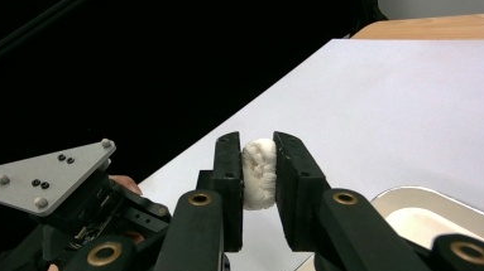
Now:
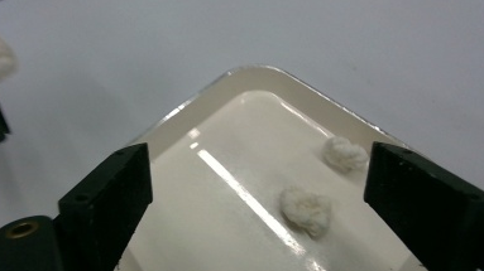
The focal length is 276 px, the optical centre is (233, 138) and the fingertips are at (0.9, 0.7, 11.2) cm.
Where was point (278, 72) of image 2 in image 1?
[430, 192]
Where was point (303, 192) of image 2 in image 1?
out of view
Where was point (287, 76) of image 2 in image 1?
[440, 195]
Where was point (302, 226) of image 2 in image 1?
out of view
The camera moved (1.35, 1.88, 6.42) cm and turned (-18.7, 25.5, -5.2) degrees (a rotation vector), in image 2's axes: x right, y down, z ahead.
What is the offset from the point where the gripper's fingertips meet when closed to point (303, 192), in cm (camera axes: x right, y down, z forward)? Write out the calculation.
Match in image 1: out of view, so can't triangulate
Depth ≈ 14.0 cm
Right of the camera = (x - centre x) * depth / focal length = (303 - 233) * 14.0 / 276 = 3.6 cm
Down from the camera = (y - centre y) * depth / focal length = (192 - 138) * 14.0 / 276 = 2.7 cm
Offset = (right, down, depth) - fingertips = (3.6, 2.7, 14.0) - (0.9, 0.7, 11.2) = (2.7, 2.0, 2.8) cm
Between the fingers? no
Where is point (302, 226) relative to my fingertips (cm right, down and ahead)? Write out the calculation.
Match in image 1: out of view, so can't triangulate
Depth ≈ 13.2 cm
Right of the camera = (x - centre x) * depth / focal length = (302 - 233) * 13.2 / 276 = 3.3 cm
Down from the camera = (y - centre y) * depth / focal length = (226 - 138) * 13.2 / 276 = 4.2 cm
Offset = (right, down, depth) - fingertips = (3.3, 4.2, 13.2) - (0.9, 0.7, 11.2) = (2.4, 3.5, 2.0) cm
Between the fingers? no
